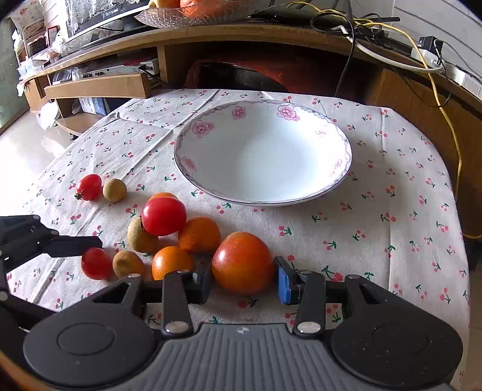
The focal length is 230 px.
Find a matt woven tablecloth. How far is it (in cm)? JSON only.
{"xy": [391, 228], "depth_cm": 18.1}
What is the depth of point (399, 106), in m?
0.267
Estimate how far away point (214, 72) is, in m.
0.403
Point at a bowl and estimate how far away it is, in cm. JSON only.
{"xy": [338, 178], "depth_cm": 17.7}
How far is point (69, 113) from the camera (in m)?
0.707
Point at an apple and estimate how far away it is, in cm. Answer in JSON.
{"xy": [242, 262], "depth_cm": 13.5}
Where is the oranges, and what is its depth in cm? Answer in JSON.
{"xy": [198, 235], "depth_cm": 15.8}
